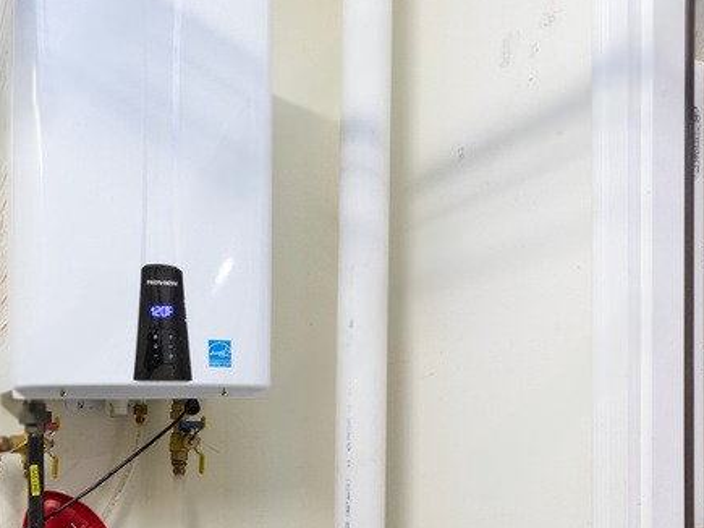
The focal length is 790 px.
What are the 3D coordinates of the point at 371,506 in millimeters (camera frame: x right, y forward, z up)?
(28, 1222, -374)

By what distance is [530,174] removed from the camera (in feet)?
3.92

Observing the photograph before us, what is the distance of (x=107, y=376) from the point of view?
99 cm

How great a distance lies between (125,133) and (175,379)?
34 centimetres

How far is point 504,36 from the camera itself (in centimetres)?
127

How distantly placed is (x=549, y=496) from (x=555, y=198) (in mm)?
392

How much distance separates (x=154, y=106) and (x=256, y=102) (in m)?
0.16

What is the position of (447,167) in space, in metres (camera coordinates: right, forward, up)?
(0.14, 1.35, 0.15)

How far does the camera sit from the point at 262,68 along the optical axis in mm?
1207

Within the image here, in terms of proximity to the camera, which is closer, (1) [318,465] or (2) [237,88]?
(2) [237,88]

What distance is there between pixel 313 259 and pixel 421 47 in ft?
1.34

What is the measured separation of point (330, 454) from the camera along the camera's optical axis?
5.01 feet

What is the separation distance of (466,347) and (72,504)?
65 cm

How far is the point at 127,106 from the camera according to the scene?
108cm

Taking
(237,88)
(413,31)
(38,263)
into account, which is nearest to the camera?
(38,263)

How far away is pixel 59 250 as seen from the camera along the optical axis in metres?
1.00

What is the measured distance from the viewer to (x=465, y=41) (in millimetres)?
1346

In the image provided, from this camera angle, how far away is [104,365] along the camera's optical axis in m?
0.99

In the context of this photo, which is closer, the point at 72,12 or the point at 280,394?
the point at 72,12

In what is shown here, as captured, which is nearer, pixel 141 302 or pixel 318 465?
pixel 141 302

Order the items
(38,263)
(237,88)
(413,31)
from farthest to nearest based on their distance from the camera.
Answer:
(413,31) → (237,88) → (38,263)

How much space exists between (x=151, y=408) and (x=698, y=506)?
2.65 ft

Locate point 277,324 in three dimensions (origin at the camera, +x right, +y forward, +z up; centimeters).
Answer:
(-14, 150, -11)
